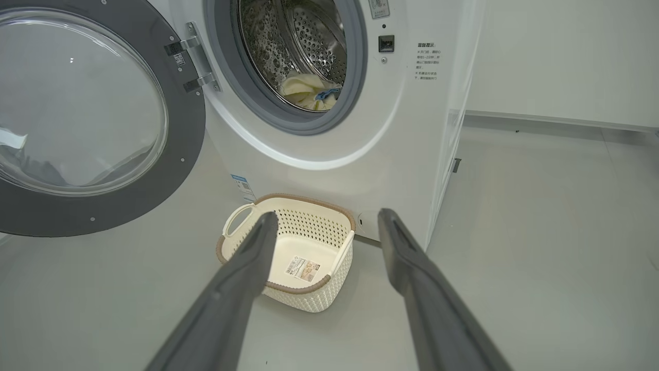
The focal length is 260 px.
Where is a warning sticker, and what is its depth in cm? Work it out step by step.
Position in the image: (302, 268)
Edges: (289, 263), (316, 273)
Span in the image = √((316 − 289)² + (273 − 263)²) = 29 px
Real span ≈ 7.4 cm
Depth = focal length × real span / span in the image = 260 × 7.4 / 29 = 66.3 cm
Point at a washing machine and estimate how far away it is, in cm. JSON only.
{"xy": [120, 66], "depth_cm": 40.9}
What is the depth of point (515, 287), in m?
0.511
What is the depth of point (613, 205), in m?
0.612
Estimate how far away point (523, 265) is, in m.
0.543
